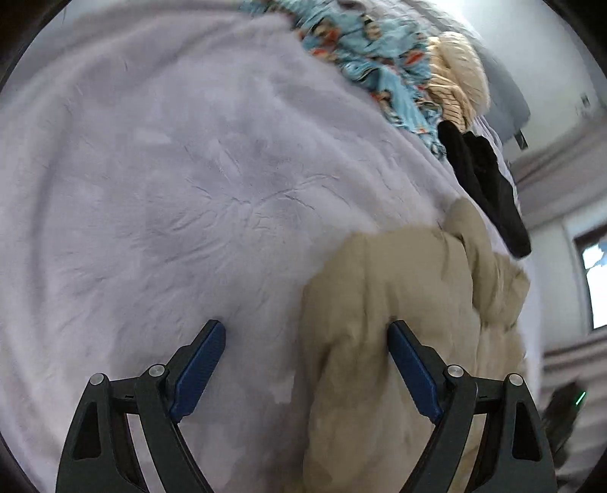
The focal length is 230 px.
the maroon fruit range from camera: No maroon fruit in this image
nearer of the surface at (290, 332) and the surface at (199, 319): The surface at (199, 319)
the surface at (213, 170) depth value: 14.2cm
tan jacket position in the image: (419, 288)
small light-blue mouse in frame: No
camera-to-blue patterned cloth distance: 23.0cm
